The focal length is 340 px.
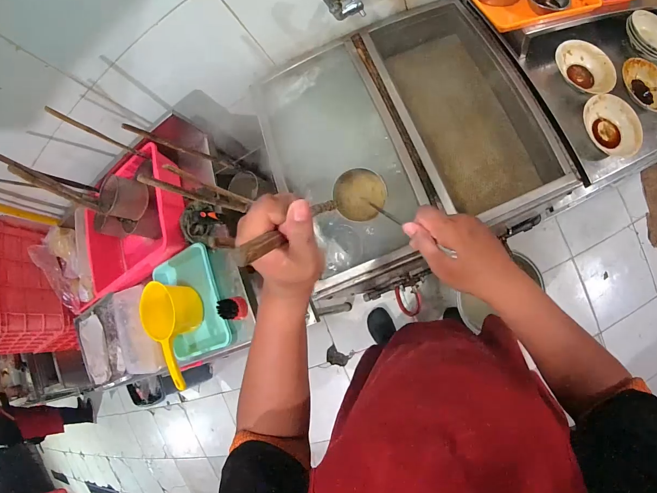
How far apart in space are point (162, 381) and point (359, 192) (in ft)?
4.670

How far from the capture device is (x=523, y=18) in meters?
0.527

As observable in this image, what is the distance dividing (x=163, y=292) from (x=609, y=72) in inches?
45.62

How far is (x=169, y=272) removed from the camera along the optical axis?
0.868 meters

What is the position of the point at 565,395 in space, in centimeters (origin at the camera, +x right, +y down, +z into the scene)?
(26.6, 18.1, 28.9)

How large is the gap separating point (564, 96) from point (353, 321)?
127.9 cm

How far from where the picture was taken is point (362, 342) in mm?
1514

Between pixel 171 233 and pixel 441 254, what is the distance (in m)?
0.740

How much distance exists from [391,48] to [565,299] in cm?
135.0

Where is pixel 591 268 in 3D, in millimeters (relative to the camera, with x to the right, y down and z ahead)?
(1219, 121, 1211)

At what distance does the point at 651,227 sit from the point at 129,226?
2.210 metres

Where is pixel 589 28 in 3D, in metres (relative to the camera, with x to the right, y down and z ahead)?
(0.683, -0.608, 0.554)

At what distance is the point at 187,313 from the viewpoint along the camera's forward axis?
0.742m

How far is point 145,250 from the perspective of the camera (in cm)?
91.1

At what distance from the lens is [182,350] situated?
837mm

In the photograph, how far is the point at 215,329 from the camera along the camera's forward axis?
0.795 metres

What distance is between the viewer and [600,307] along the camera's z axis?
117.2 centimetres

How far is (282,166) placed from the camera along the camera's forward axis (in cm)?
78.1
